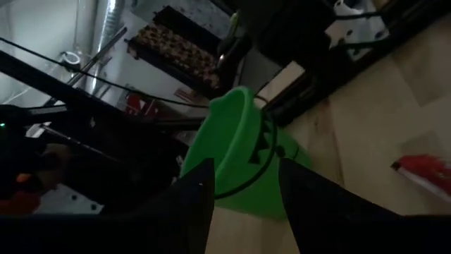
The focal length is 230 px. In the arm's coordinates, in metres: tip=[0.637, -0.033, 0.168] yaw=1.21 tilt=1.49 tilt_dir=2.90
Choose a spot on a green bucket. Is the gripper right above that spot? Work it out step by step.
Green bucket: pixel (240, 138)
Spot straight below the gripper: below the image
Offset right in the image ≈ -0.041 m
Offset up in the image ≈ 0.111 m
Image right, in the arm's axes = (cos(yaw), sin(yaw)) = (cos(1.21), sin(1.21)) = (0.353, 0.936)
Image up, in the arm's axes = (-sin(yaw), cos(yaw)) = (-0.936, 0.353)
Move = offset right × image right + offset up × image up = -0.041 × (0.353, 0.936) + 0.111 × (-0.936, 0.353) = (-0.118, 0.001) m
Target = tip + move = (0.637, -0.033) + (-0.118, 0.001) = (0.519, -0.032) m
Distance to move = √((-0.118)² + 0.001²) = 0.118 m
Lined up (within 0.02 m)? 0.118 ≥ 0.02, so no
